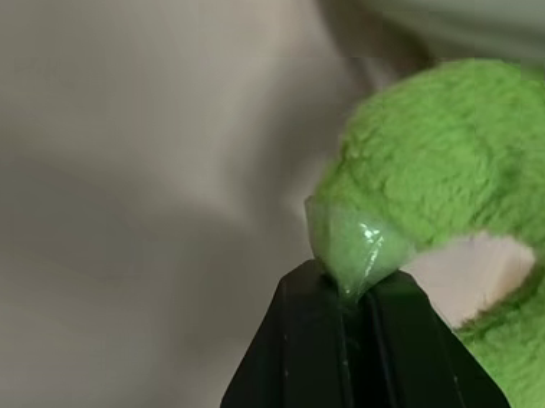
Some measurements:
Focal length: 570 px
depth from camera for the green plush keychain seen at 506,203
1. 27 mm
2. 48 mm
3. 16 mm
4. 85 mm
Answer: 4
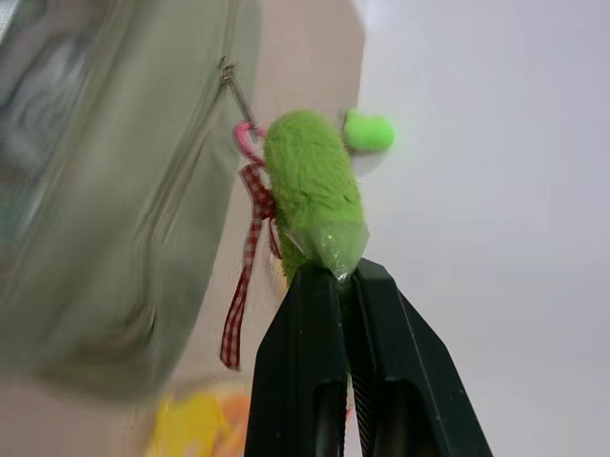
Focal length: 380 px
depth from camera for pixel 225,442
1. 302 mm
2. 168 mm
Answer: 1
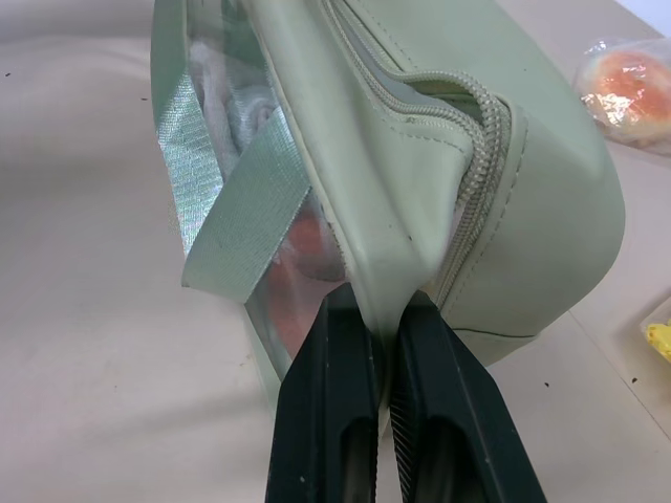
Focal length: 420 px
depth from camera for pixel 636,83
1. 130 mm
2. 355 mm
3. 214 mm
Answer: 2
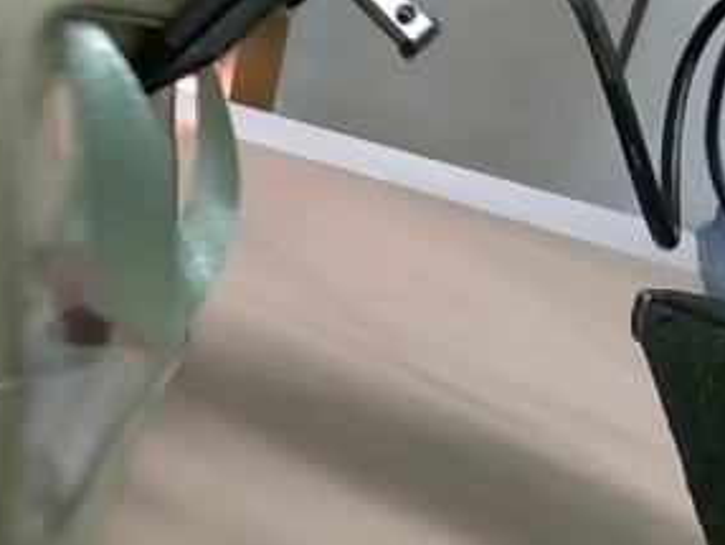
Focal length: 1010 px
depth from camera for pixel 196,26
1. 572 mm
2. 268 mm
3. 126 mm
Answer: 2
